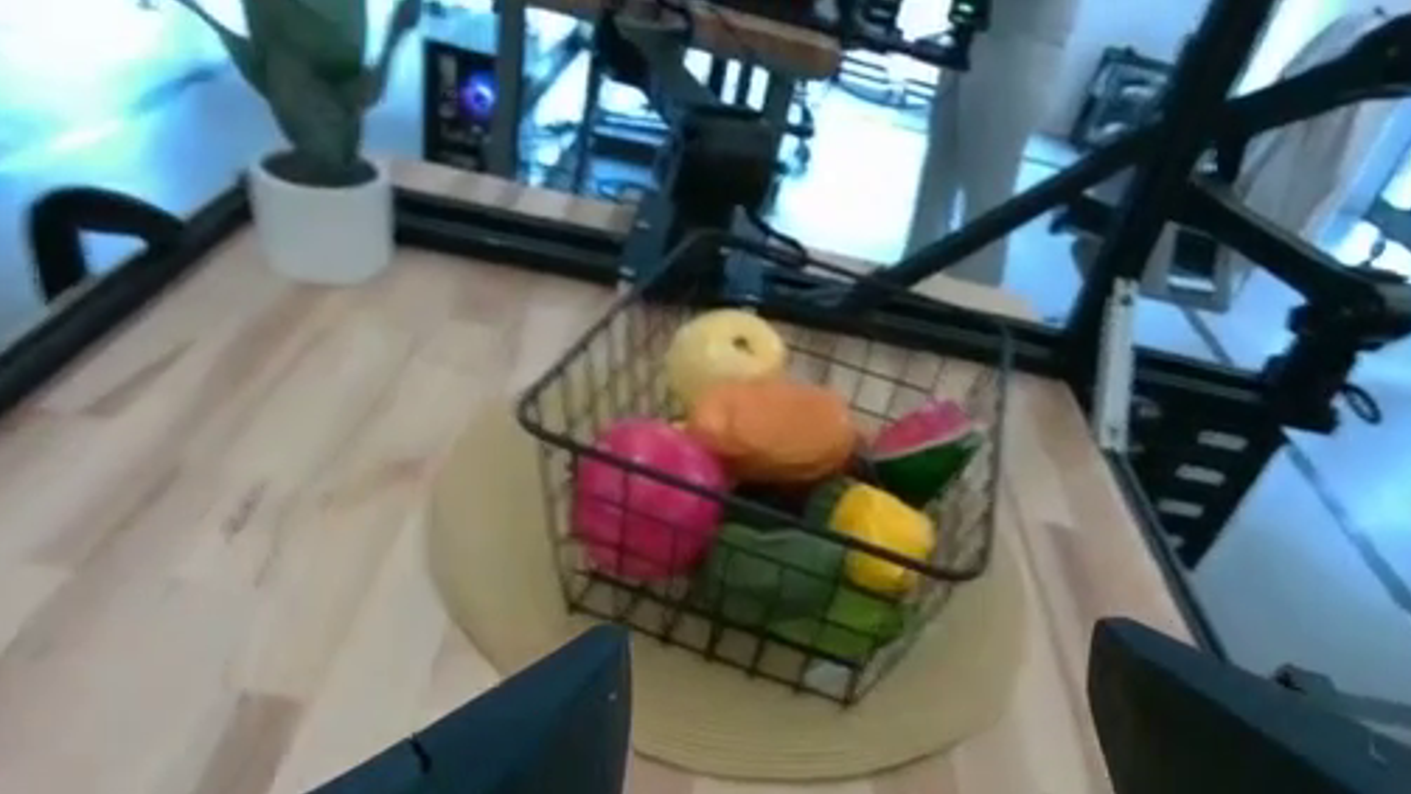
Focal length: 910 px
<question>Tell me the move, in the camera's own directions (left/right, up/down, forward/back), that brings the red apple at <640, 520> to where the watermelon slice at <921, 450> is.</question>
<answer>Right by 146 millimeters; up by 38 millimeters; forward by 73 millimeters.</answer>
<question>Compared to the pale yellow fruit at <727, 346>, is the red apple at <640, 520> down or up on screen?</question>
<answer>Down.</answer>
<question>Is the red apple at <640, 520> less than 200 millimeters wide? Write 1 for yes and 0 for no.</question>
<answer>1</answer>
